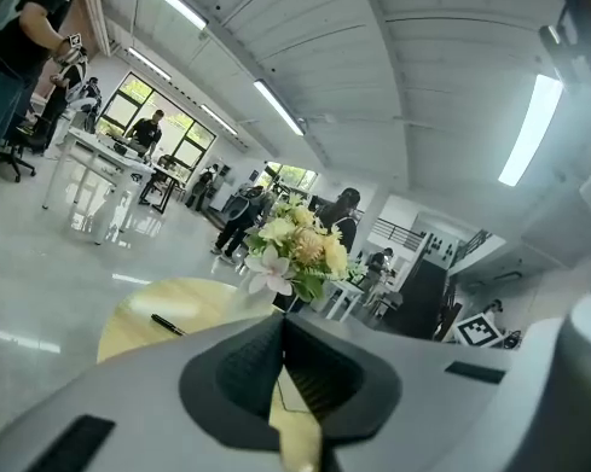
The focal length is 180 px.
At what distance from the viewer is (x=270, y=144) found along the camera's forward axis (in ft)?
14.546

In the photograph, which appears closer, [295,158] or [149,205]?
[149,205]

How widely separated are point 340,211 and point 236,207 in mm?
1802

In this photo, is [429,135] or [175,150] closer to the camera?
[429,135]

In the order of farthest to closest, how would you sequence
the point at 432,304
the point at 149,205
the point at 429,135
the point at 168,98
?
1. the point at 432,304
2. the point at 168,98
3. the point at 149,205
4. the point at 429,135

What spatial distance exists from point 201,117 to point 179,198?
7.095 feet

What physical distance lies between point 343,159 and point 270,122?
182.2cm

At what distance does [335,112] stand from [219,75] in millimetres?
2373

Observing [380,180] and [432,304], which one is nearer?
[380,180]

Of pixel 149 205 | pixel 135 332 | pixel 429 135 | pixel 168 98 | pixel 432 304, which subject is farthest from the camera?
pixel 432 304

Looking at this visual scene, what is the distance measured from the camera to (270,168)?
434.1cm

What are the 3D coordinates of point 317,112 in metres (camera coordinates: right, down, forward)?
(0.390, -2.015, 2.633)

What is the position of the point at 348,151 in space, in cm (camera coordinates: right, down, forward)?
(104.5, -161.6, 326.8)

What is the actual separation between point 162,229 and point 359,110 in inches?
129.88

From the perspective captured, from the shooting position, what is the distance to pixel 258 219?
275.4 centimetres

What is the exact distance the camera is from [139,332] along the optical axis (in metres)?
0.214

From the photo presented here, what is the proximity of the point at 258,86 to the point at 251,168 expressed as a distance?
8.584 ft

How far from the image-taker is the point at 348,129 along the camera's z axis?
2.671 meters

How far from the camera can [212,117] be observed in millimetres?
3740

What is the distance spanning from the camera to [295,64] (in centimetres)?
182.9

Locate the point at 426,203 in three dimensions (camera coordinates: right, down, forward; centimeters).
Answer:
(227.5, -53.9, 282.3)

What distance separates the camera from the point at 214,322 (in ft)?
1.212

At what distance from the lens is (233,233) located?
9.139ft
